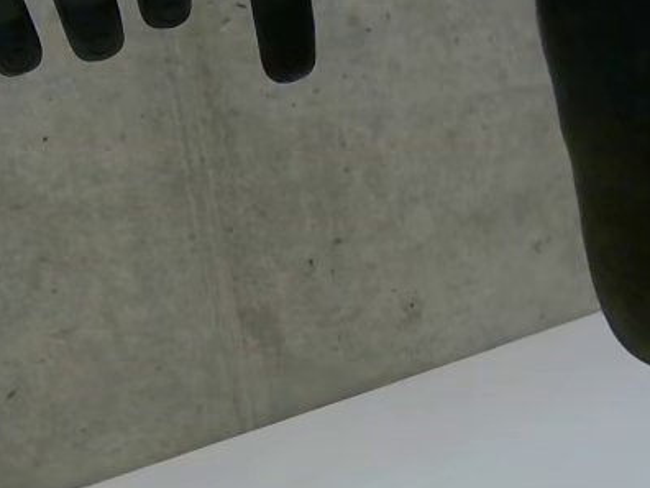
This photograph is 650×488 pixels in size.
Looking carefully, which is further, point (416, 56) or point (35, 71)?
point (416, 56)

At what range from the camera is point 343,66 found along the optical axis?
0.70m

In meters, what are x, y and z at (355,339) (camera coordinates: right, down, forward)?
(0.032, 0.103, 0.704)

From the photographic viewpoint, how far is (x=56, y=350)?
0.57m

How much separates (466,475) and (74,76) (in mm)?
476

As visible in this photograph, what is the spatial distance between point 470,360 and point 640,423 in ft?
0.73

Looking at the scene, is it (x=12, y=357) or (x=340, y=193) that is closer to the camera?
(x=12, y=357)

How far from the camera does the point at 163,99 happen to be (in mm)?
612

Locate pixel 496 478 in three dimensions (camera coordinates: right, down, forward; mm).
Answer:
(125, 172, 481)

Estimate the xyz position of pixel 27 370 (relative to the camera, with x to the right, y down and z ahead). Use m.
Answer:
(-0.264, 0.112, 0.557)

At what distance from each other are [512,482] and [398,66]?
454 mm

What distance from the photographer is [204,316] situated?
62.9 cm

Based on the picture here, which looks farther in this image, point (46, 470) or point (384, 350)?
point (384, 350)

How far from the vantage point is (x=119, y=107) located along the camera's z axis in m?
0.59

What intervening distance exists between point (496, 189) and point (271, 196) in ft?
0.96

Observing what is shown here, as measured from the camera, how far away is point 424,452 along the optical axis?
0.54 meters

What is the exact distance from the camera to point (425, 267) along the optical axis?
0.75 metres

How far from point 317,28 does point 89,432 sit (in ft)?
1.53

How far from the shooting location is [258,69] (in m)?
0.66

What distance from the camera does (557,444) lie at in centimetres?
52.5

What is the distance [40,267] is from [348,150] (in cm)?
33.6
